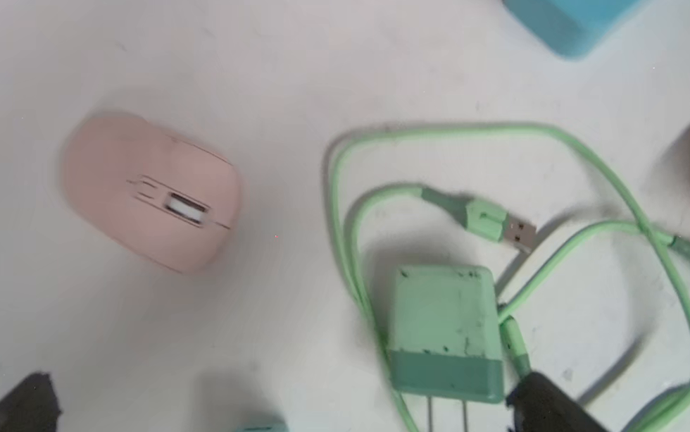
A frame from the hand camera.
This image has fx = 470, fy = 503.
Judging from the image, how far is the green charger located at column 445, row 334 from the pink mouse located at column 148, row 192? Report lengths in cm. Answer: I'd say 14.1 centimetres.
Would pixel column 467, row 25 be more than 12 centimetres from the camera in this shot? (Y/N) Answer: Y
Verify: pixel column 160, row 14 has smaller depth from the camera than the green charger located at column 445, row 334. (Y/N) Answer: N
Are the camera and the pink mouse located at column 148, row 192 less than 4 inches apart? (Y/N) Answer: N
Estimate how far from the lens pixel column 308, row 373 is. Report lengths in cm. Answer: Close to 23.5 centimetres.
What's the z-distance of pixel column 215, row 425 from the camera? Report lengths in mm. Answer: Roughly 238 millimetres from the viewpoint.
